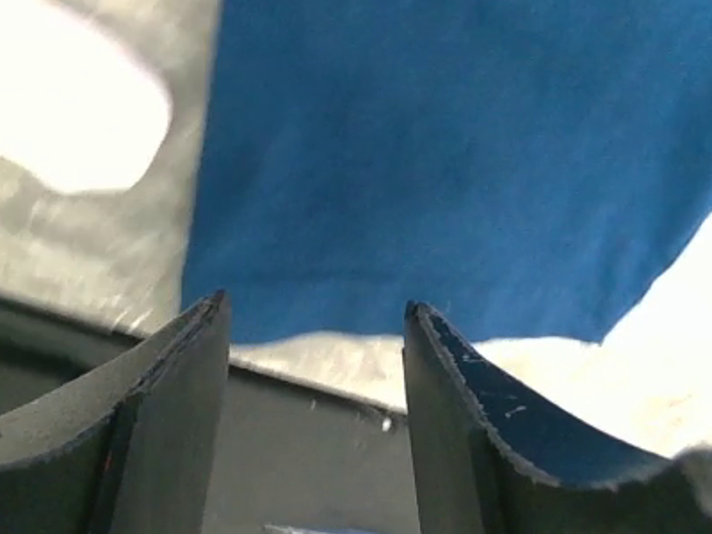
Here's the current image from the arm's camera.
The blue t-shirt located at (488, 66) has a depth from the camera of 0.186 meters.
Given point (285, 460) and point (333, 216), the farther one from the lens is point (285, 460).
The range from the camera to point (365, 328) is 0.235 meters.
The estimated depth of point (543, 258) from the camera is 0.236 meters.
